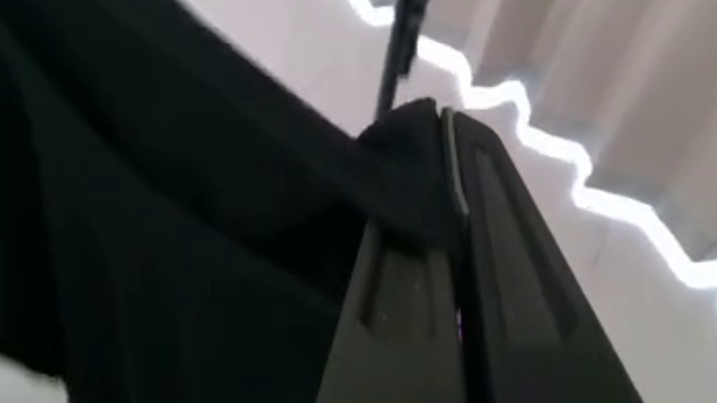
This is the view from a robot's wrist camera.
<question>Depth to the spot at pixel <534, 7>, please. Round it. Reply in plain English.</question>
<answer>Maybe 1.4 meters.</answer>
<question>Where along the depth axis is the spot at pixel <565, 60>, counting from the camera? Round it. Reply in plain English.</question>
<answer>Around 1.3 meters.</answer>
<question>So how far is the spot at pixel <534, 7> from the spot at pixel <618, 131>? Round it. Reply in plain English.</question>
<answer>0.3 meters</answer>
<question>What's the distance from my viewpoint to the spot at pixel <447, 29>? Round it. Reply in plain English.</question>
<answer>Maybe 1.6 meters.</answer>
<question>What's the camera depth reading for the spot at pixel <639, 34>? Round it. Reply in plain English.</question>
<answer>Roughly 1.2 meters.</answer>
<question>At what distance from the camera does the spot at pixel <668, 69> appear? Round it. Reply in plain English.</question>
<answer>Depth: 1.1 meters.</answer>
